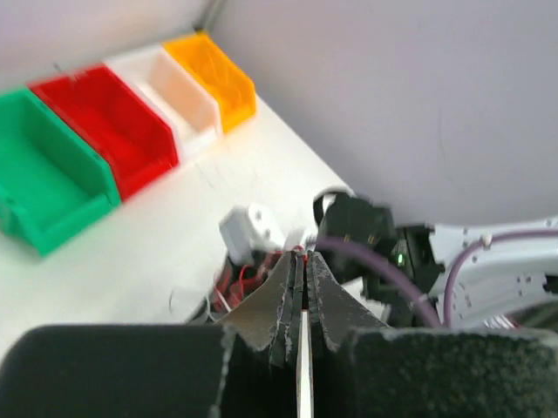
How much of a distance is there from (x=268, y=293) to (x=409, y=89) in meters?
0.75

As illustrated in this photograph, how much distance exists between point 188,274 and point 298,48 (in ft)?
1.76

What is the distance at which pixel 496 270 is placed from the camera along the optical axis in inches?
15.56

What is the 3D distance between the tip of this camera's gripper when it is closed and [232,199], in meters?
0.54

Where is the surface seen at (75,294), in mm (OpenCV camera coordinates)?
(-245, 104, 474)

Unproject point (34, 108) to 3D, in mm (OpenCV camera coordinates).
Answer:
(-303, -125, 493)

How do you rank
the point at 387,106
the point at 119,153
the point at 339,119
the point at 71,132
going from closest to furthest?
the point at 71,132
the point at 119,153
the point at 387,106
the point at 339,119

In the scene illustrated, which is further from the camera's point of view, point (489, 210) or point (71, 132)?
point (489, 210)

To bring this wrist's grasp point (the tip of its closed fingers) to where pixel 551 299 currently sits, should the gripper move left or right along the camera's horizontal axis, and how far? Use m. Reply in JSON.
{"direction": "right", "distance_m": 0.332}

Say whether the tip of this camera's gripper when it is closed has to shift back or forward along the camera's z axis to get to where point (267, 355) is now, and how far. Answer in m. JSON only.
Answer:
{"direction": "back", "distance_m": 0.105}

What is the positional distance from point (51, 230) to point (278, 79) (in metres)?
0.59

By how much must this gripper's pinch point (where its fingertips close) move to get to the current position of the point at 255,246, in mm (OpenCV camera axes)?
(-29, 11, 158)

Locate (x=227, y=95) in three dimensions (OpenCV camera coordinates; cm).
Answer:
(-10.0, -22.2, 75.0)

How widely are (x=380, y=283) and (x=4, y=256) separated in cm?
42.5

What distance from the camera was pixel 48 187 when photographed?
52.0 cm

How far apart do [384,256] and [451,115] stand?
0.49m

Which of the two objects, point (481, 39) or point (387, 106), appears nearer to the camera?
point (481, 39)

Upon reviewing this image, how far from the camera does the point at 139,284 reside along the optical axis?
0.52 metres

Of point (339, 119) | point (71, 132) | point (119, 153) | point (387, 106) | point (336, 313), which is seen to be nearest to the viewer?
point (336, 313)

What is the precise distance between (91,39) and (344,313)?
2.437 ft

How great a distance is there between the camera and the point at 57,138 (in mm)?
504

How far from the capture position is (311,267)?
0.12m

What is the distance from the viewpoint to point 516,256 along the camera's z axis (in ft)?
1.24

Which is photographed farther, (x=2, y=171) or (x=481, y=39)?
(x=481, y=39)

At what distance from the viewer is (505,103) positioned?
66.5cm

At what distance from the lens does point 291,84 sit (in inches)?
34.14

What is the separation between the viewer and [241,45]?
2.888 ft
